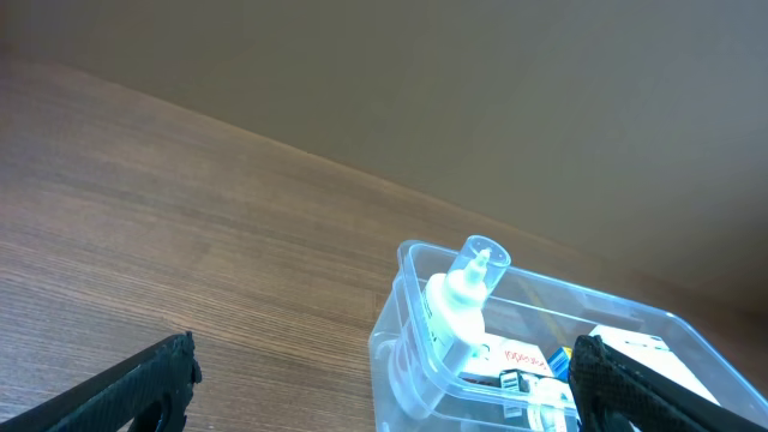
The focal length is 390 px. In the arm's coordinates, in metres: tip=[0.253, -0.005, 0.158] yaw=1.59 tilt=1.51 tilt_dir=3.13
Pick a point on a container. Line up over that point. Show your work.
Container: at (396, 348)
Spot straight below the gripper: below the image
Error right in the image ≈ 0.061 m
Error up in the image ≈ 0.121 m
Image right, in the arm's axes = (cos(yaw), sin(yaw)) = (cos(1.59), sin(1.59)) = (-0.019, 1.000)
Image up, in the arm's axes = (-sin(yaw), cos(yaw)) = (-1.000, -0.019)
Move = error right * image right + error up * image up = 0.061 * (-0.019, 1.000) + 0.121 * (-1.000, -0.019) = (-0.122, 0.059) m
Target = tip + move = (0.253, -0.005) + (-0.122, 0.059) = (0.131, 0.054) m
Distance to move = sqrt((-0.122)^2 + 0.059^2) = 0.136 m
Lined up already (within 0.02 m)? 0.136 >= 0.02, so no
